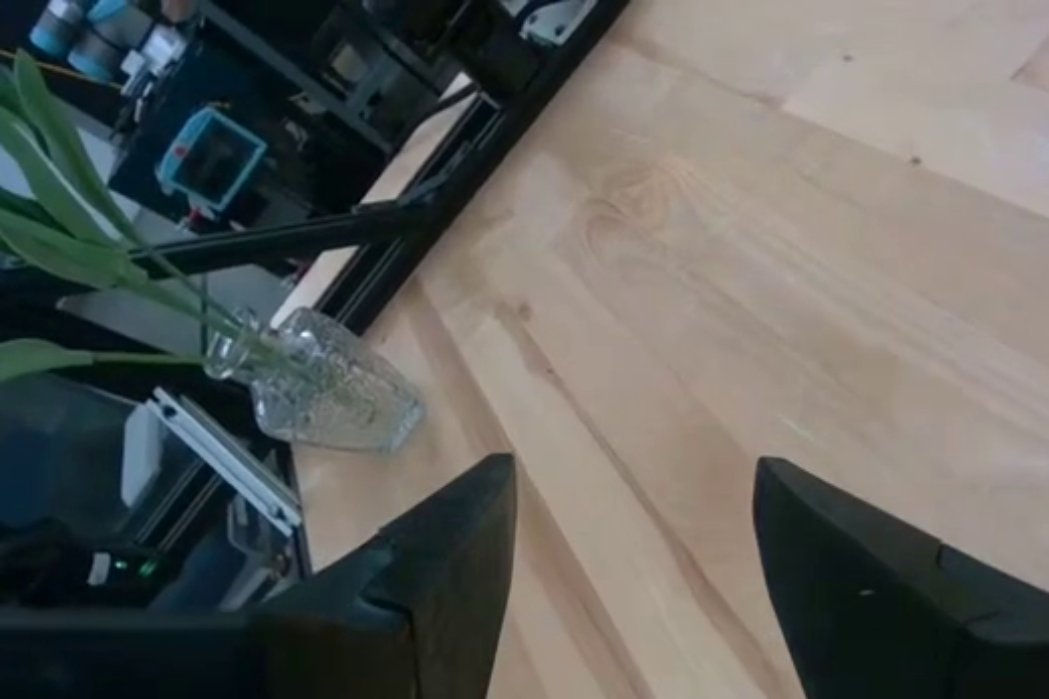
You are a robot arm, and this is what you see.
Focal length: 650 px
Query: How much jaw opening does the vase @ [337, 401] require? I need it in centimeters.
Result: Something like 8.0 centimetres.
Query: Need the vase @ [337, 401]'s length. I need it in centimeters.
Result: Around 12.3 centimetres, longest side.
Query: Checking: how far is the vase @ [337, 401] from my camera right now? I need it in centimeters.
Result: Roughly 40.7 centimetres.
